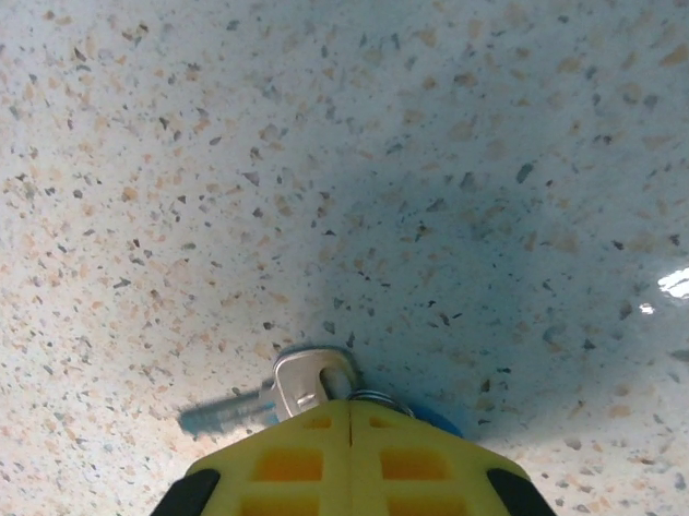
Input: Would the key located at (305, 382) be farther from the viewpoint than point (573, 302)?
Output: yes
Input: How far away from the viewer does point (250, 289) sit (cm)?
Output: Roughly 9.3 cm.
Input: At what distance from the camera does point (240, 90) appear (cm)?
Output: Roughly 8.0 cm from the viewpoint.
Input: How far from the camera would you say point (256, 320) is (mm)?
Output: I'd estimate 95 mm.
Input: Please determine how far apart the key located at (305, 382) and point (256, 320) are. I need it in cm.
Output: Around 1.8 cm, point to point.
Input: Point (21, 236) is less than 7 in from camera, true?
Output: yes
